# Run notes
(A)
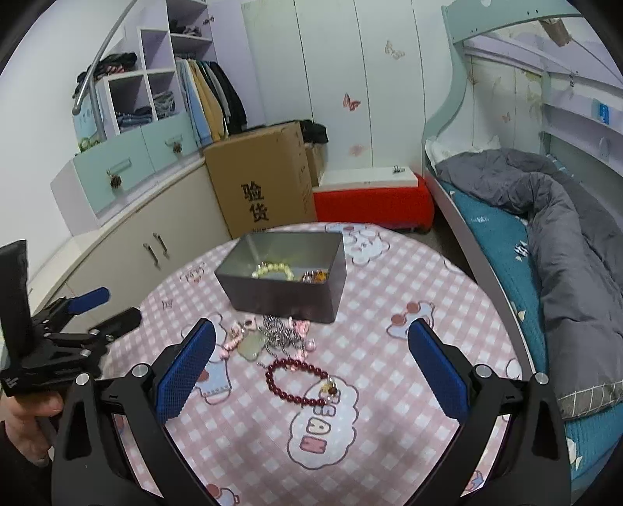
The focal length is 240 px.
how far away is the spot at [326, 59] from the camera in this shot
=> ~120.3 cm
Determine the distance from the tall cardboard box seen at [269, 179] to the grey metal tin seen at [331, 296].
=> ~93.8 cm
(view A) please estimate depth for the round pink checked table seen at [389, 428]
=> ~16.1 cm
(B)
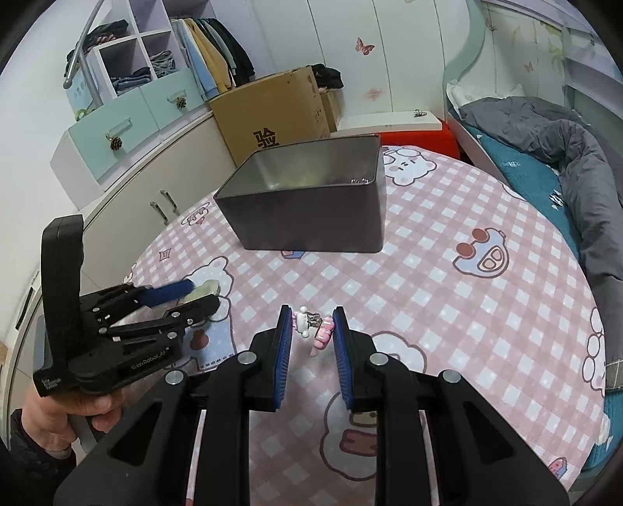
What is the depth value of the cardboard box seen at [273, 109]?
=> ~87.6 cm
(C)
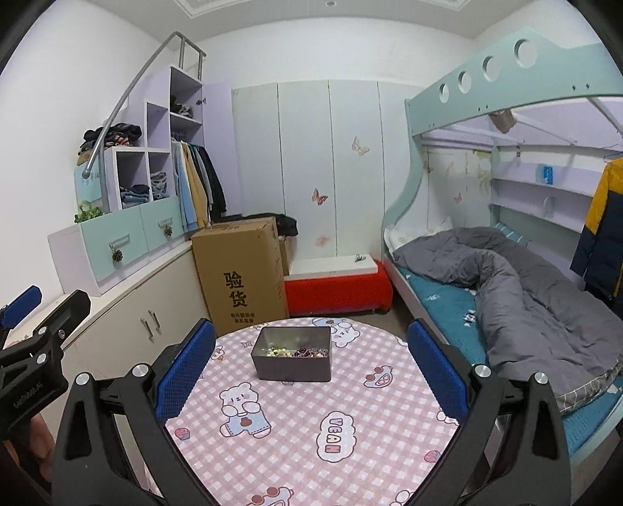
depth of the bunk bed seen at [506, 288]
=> ~73.2 cm
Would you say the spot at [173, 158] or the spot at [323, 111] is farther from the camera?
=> The spot at [323, 111]
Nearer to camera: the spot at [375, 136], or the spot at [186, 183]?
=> The spot at [186, 183]
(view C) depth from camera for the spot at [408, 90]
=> ~151.0 cm
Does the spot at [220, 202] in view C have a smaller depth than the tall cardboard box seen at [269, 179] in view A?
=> No
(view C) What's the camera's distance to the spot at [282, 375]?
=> ~40.3 cm
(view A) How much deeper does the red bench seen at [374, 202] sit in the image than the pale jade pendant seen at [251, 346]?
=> ~117.4 cm
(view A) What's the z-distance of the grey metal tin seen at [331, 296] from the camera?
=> ~25.4 cm
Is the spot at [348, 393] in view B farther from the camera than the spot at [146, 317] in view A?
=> No
